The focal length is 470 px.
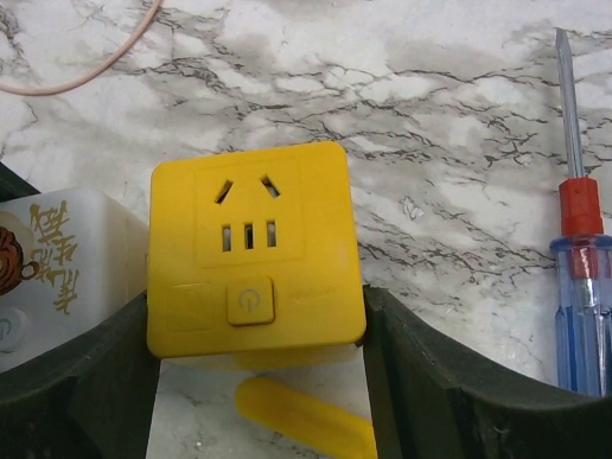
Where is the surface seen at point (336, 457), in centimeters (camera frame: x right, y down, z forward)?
(1.3, 9.5, 19.1)

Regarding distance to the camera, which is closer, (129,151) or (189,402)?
(189,402)

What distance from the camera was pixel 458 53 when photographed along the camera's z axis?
9.12 inches

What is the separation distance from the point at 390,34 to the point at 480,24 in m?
0.04

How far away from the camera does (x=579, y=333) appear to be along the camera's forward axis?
0.18 m

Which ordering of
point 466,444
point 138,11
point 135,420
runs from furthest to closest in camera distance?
1. point 138,11
2. point 135,420
3. point 466,444

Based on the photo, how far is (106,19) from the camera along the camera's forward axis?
265mm

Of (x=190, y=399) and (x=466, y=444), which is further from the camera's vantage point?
(x=190, y=399)

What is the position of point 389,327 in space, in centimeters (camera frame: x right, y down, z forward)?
(2.0, 2.4, 11.5)

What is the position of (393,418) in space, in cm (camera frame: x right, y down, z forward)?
(2.1, 4.5, 11.1)

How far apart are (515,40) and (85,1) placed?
0.783ft

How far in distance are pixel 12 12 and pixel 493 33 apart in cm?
27.6

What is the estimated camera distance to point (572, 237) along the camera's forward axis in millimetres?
184

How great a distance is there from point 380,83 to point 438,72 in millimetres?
28

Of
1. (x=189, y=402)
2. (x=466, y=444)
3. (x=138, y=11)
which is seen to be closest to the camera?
(x=466, y=444)

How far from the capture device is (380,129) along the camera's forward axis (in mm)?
226

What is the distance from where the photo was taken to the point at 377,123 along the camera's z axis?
0.746 feet

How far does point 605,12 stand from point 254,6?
0.17 metres

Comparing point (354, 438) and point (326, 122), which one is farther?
point (326, 122)

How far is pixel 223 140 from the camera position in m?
0.23

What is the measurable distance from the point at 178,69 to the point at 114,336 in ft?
0.61

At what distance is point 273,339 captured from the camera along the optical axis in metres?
0.12

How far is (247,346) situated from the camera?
118 millimetres
